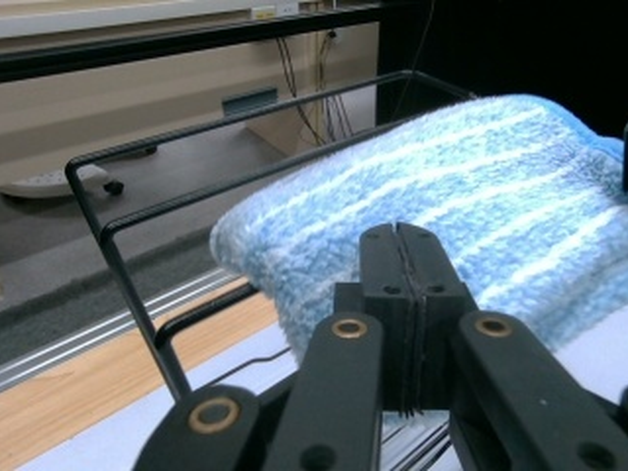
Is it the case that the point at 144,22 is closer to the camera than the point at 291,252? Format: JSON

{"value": false}

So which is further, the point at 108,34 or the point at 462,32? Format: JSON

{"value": "point at 462,32"}

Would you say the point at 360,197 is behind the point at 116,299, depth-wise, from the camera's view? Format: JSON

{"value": false}

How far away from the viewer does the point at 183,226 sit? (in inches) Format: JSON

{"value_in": 61.8}

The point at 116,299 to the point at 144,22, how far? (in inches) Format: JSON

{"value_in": 30.4}

